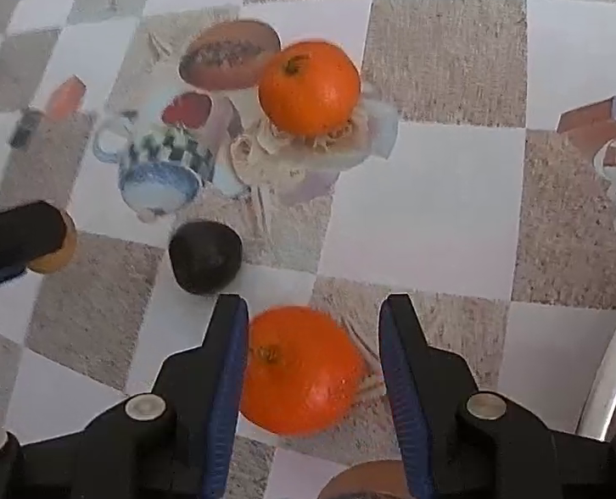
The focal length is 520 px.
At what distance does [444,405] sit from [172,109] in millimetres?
189

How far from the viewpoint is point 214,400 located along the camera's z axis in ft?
0.28

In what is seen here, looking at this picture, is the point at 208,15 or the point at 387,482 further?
the point at 208,15

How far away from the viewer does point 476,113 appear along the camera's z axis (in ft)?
0.58

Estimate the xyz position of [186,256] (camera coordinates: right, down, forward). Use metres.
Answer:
(-0.043, 0.003, 0.181)

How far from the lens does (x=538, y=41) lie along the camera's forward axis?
0.17m

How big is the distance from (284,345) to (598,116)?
13.2cm

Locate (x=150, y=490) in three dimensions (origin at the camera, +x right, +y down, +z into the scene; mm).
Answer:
(-23, 36, 69)

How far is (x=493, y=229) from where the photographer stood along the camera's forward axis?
6.46 inches

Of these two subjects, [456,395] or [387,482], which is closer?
[456,395]

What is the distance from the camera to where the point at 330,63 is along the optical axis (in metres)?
0.17

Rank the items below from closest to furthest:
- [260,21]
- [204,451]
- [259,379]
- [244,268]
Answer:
1. [204,451]
2. [259,379]
3. [244,268]
4. [260,21]

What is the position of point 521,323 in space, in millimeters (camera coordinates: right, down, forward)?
(66, 25, 153)

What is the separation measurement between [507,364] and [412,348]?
0.227ft

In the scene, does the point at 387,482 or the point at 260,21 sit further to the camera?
the point at 260,21

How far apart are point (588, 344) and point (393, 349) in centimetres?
7.9

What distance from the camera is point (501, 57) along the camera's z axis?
0.585 ft

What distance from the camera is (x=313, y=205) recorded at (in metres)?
0.19

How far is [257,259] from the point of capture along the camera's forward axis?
19.1cm

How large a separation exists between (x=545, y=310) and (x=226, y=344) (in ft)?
0.34

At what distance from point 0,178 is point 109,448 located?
249 millimetres

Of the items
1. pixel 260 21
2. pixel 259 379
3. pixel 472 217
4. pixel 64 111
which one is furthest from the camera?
pixel 64 111

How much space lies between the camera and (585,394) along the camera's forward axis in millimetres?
140
